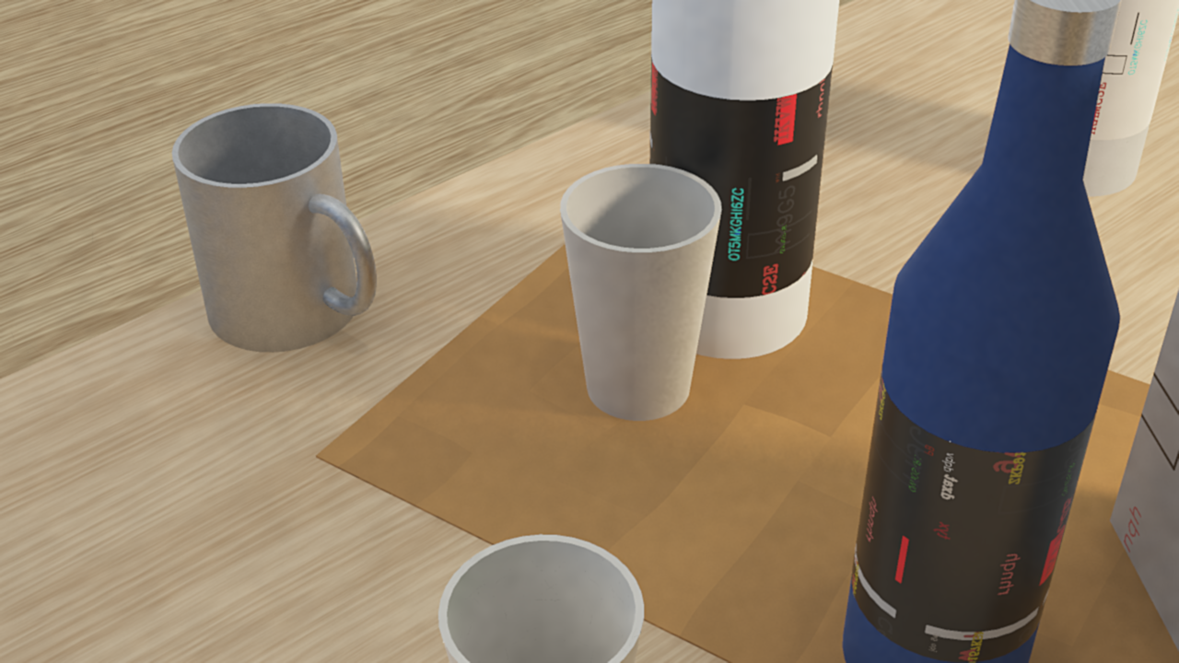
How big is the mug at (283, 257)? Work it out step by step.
Real size: about 13.3 cm
Opposite edges: (250, 105), (303, 347)
Size in the image = sqrt((303 - 250)^2 + (347 - 105)^2) = 248 px
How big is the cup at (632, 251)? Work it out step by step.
Real size: about 12.6 cm
Opposite edges: (604, 412), (648, 164)
Size in the image = sqrt((648 - 604)^2 + (412 - 164)^2) = 252 px
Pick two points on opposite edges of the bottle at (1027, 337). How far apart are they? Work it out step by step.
Real size: about 7.3 cm
Opposite edges: (889, 317), (1112, 350)
Size in the image = sqrt((1112 - 889)^2 + (350 - 317)^2) = 225 px
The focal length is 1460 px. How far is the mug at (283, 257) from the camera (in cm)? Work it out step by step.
Distance from the camera = focal length * real size / size in the image = 1460 * 13.3 / 248 = 78.3 cm
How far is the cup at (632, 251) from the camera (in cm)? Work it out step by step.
Distance from the camera = focal length * real size / size in the image = 1460 * 12.6 / 252 = 73.0 cm
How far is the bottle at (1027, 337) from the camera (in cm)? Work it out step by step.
Distance from the camera = focal length * real size / size in the image = 1460 * 7.3 / 225 = 47.4 cm
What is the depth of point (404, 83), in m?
2.317
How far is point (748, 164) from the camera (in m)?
0.698
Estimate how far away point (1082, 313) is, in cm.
47.2
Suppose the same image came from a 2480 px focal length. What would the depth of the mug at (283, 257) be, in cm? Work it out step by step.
Distance from the camera = focal length * real size / size in the image = 2480 * 13.3 / 248 = 133.0 cm
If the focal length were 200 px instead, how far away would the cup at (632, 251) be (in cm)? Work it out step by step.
Distance from the camera = focal length * real size / size in the image = 200 * 12.6 / 252 = 10.0 cm
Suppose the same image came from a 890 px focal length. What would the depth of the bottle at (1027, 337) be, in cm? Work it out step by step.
Distance from the camera = focal length * real size / size in the image = 890 * 7.3 / 225 = 28.9 cm
